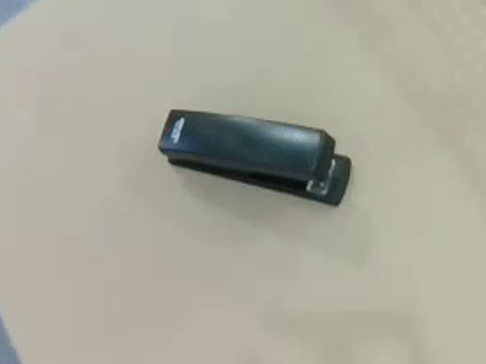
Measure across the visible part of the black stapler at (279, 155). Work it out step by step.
True size ≈ 11.9 cm
Opposite edges: (165, 126), (348, 173)
Size in pixels = √((348 − 165)² + (173 − 126)²) = 189 px
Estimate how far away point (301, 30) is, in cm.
43.9
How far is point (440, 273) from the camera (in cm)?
39.0
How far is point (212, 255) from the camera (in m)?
0.41
